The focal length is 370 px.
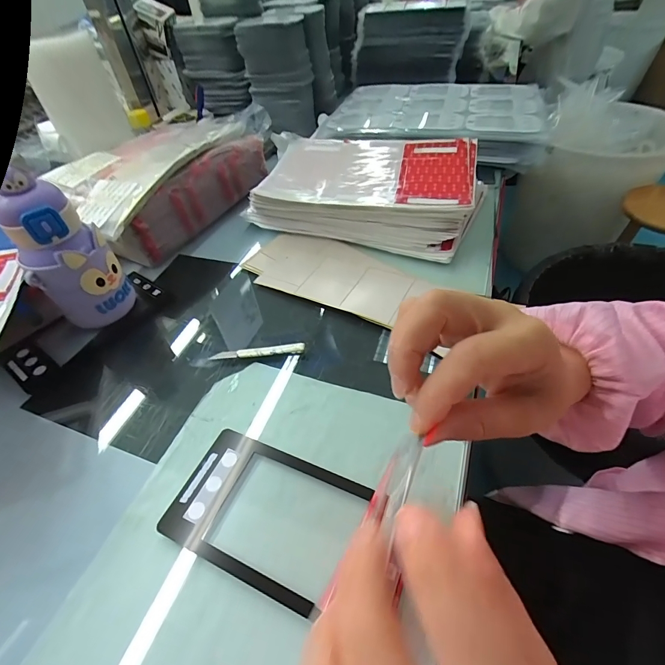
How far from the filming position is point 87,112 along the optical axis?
0.678 meters

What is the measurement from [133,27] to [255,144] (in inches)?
18.09

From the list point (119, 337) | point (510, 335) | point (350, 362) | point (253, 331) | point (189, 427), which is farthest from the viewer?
point (253, 331)

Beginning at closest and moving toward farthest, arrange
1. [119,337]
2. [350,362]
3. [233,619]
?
[233,619] → [350,362] → [119,337]

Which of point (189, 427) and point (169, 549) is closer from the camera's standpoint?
point (169, 549)

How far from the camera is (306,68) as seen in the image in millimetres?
797

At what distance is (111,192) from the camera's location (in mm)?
527

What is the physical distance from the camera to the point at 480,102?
2.605 ft

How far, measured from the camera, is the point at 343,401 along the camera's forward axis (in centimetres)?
38.3

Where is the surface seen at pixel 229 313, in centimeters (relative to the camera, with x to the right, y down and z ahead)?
(-35.9, -6.6, 129.0)

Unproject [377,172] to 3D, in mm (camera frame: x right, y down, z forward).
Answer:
(69, -247, 567)

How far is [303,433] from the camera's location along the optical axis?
1.178ft

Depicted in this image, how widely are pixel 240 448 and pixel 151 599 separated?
0.126m

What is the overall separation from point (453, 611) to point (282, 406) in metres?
0.305

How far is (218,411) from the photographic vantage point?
38.7 centimetres

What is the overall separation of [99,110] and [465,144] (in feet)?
2.203

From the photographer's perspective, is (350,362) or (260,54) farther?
(260,54)

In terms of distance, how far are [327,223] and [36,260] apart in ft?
1.177

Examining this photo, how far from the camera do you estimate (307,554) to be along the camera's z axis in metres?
0.287

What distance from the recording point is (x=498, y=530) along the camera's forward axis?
40.9 centimetres

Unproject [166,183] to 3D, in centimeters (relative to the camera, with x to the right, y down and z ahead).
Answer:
(-24.7, -22.2, 54.7)

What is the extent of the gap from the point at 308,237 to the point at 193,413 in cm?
31.9
